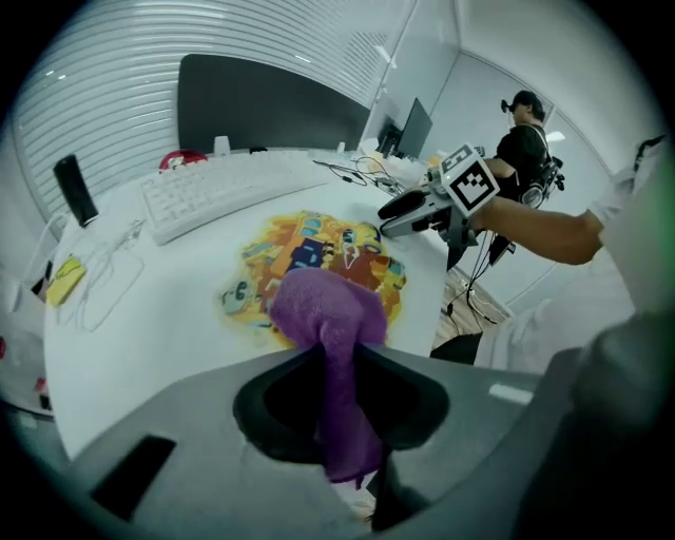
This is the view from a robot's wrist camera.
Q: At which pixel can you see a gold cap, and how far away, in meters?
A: I'd need a view that shows the gold cap, and this one doesn't.
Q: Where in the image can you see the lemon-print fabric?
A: I can't spot any lemon-print fabric.
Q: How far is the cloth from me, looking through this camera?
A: 0.102 meters
